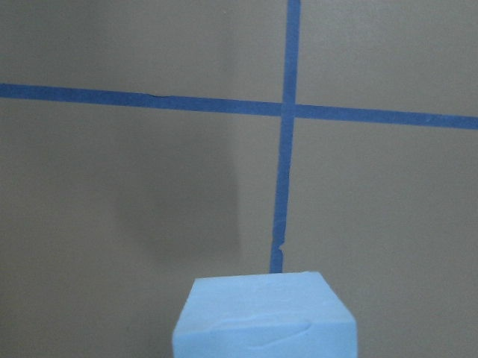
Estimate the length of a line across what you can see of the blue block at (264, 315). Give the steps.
True size ≈ 6.6 cm
Edge pixels: (181, 315), (351, 315)
Apparent size = 351 - 181 = 170 px
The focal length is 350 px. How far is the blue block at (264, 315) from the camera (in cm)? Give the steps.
Distance from the camera = focal length × true size / apparent size = 350 × 6.6 / 170 = 13.6 cm
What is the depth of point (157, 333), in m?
0.260
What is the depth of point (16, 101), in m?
0.245
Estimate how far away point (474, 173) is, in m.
0.271
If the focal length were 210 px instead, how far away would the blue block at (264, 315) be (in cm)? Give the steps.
Distance from the camera = focal length × true size / apparent size = 210 × 6.6 / 170 = 8.2 cm
